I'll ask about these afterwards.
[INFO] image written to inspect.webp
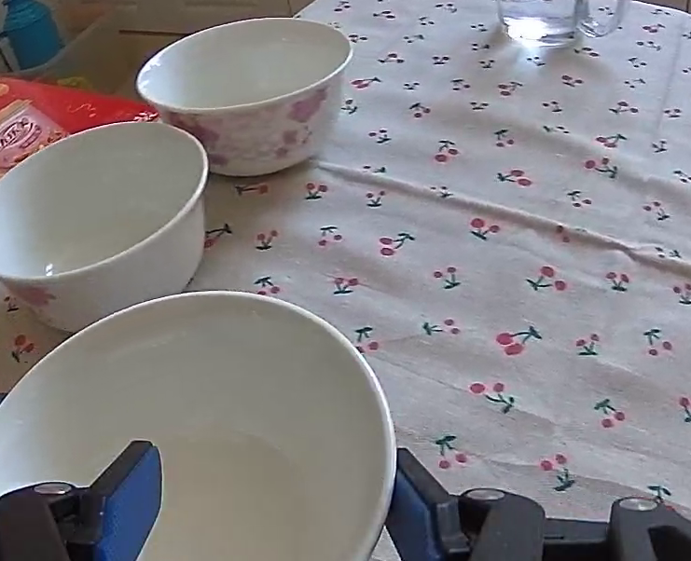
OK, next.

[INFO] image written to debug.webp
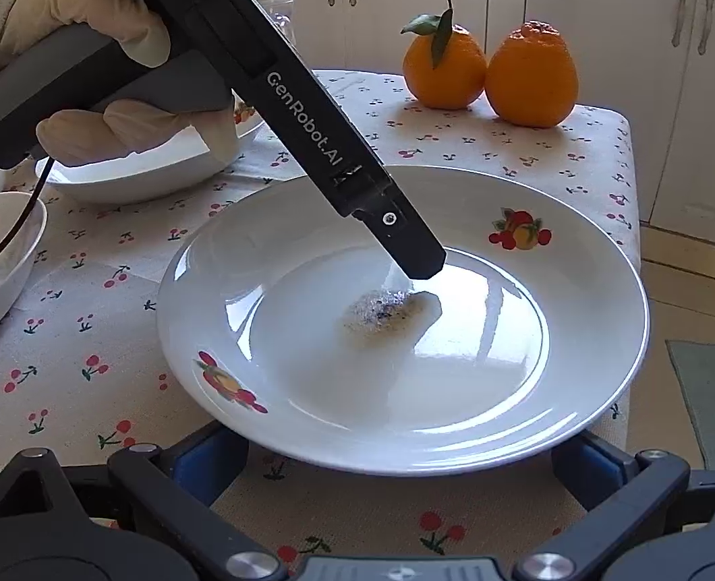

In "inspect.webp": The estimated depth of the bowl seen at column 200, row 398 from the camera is 0.166 m.
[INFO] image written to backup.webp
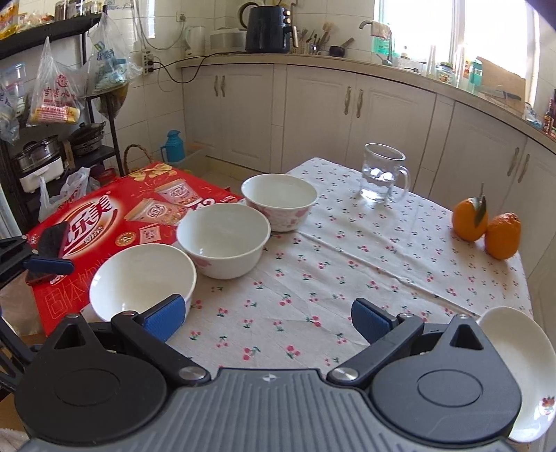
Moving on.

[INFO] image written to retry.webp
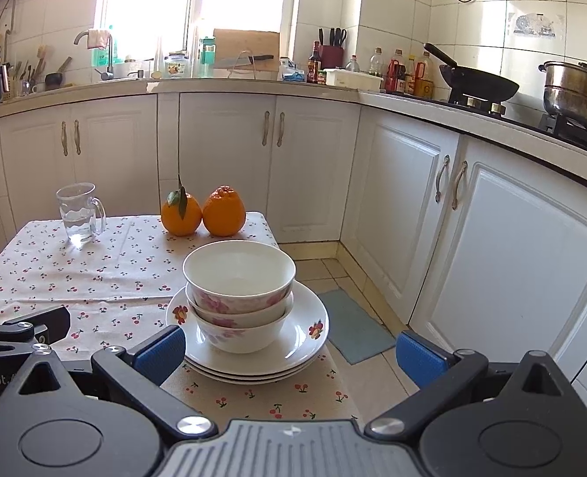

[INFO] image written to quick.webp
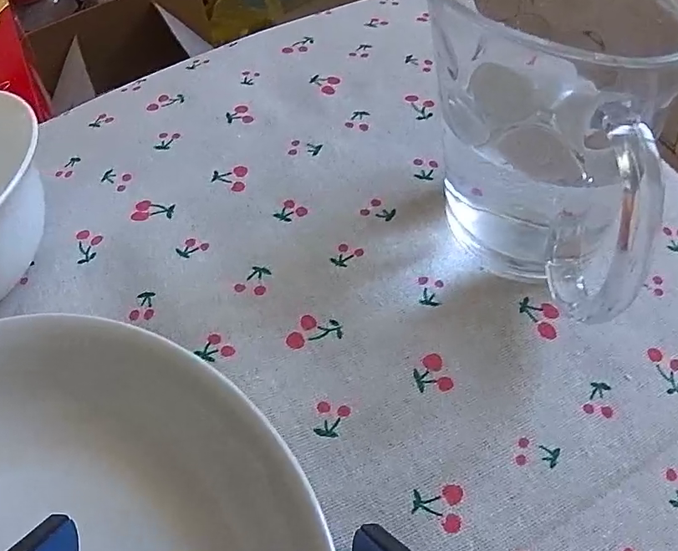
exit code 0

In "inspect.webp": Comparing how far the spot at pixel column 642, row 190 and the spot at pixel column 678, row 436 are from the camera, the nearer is the spot at pixel column 678, row 436.
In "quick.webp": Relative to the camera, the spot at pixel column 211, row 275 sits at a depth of 0.219 m.
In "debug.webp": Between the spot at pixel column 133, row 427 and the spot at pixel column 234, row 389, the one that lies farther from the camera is the spot at pixel column 133, row 427.
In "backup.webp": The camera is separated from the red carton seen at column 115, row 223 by 0.432 m.
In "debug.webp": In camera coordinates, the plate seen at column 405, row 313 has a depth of 0.180 m.
